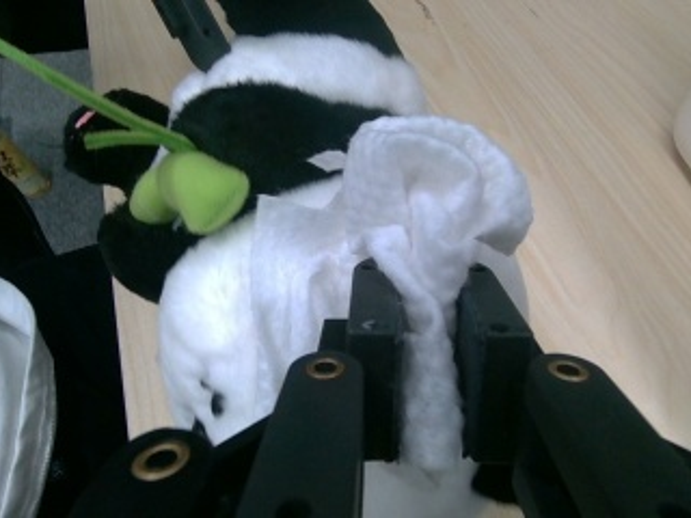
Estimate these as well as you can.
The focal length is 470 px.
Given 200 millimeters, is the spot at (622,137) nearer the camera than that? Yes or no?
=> No.
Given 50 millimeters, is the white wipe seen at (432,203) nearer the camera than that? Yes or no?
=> No.
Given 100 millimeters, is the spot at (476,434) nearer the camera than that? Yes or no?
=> Yes.
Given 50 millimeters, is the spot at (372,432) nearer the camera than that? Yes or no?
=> No.
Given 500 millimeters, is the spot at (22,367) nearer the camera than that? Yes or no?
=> Yes.
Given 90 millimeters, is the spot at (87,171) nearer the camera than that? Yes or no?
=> No.
